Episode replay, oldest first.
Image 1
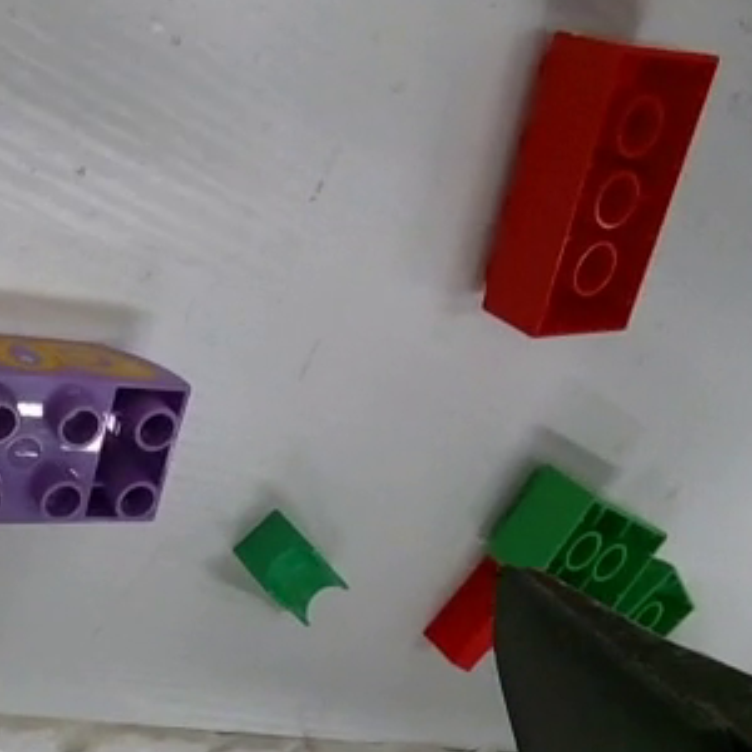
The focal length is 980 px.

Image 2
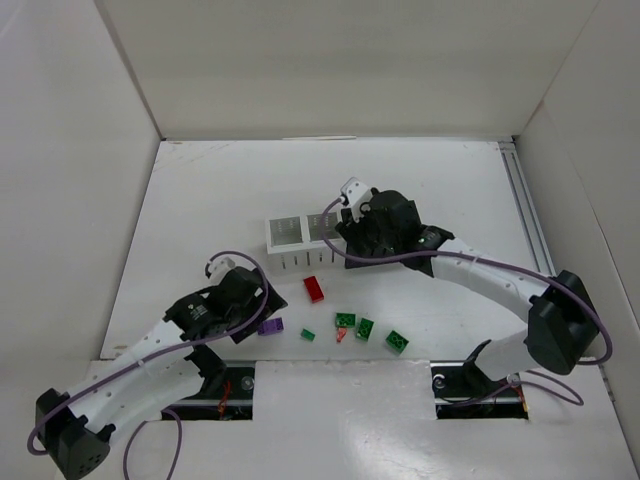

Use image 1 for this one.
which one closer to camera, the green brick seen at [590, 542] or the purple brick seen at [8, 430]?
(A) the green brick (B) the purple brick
B
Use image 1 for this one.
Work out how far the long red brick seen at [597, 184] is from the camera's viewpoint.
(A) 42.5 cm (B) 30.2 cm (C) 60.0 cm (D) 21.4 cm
D
